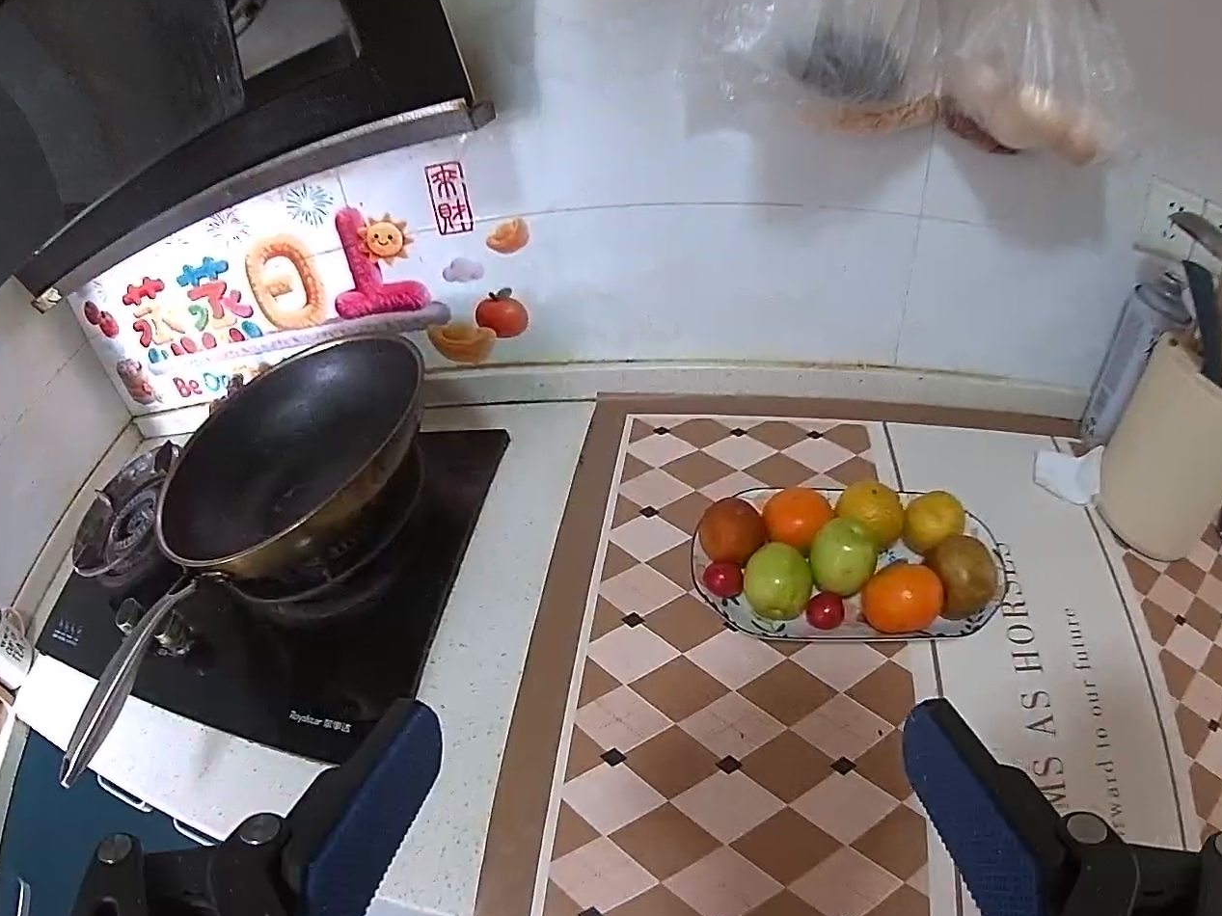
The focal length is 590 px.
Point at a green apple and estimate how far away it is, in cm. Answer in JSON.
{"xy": [844, 554], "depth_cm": 43.4}
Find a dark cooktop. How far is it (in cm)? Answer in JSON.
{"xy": [297, 689], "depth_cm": 44.3}
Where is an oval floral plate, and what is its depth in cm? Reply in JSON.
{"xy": [737, 611], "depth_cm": 46.5}
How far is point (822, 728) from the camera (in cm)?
41.1
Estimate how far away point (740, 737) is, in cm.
41.3
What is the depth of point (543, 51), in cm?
38.6
